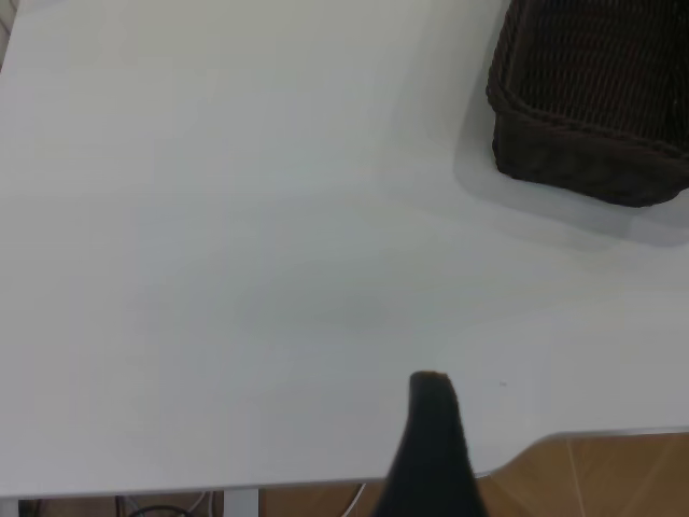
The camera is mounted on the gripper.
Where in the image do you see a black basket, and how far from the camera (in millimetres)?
column 592, row 97, 583 millimeters

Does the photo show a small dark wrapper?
No.

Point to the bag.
I can't spot any bag.

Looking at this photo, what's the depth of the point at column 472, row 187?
560 millimeters.

